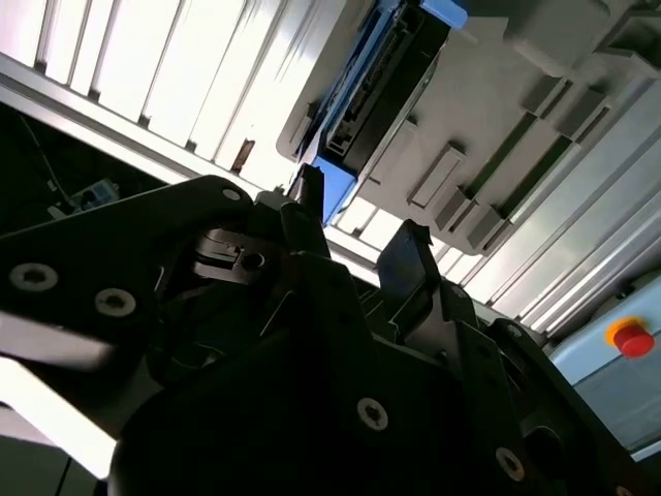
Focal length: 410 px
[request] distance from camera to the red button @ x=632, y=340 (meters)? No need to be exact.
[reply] 0.36
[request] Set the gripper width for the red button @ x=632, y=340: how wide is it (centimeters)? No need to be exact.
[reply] 3
